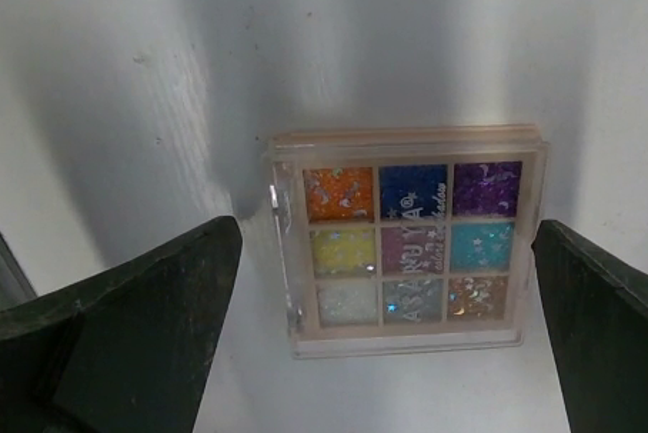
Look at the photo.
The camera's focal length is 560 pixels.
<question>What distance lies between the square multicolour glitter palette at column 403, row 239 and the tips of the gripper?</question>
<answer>0.4in</answer>
